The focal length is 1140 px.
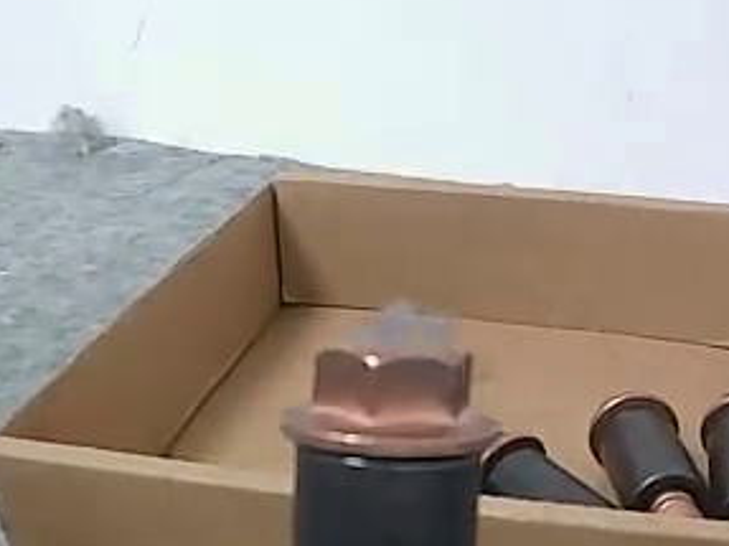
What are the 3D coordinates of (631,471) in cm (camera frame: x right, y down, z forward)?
(5.7, 4.2, 23.9)

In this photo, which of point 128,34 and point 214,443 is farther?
point 128,34

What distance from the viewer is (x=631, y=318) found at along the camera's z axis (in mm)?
325

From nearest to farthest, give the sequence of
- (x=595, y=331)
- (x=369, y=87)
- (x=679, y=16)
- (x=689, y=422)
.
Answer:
(x=689, y=422) → (x=595, y=331) → (x=679, y=16) → (x=369, y=87)

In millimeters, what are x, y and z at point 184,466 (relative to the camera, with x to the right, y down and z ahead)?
(-33, 35, 210)

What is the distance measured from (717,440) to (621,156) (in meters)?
0.21

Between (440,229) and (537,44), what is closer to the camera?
(440,229)

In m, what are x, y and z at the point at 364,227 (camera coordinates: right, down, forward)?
(0.000, -0.013, 0.341)

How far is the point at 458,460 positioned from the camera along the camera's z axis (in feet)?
0.34

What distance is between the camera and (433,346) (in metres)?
0.11

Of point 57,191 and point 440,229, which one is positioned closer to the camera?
point 440,229

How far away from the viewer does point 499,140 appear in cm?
46.5

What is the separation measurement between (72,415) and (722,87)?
0.886 ft

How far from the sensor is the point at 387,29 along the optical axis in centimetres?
47.3

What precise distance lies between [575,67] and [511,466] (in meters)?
0.24

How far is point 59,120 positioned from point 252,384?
0.954 ft

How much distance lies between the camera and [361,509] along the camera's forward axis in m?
0.10

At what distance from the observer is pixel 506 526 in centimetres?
18.8

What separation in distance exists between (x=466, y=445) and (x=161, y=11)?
0.45m

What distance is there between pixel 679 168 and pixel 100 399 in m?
0.26

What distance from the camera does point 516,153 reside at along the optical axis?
0.46 m

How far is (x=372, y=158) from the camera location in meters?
0.50

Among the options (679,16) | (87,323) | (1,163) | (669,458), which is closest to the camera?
(669,458)
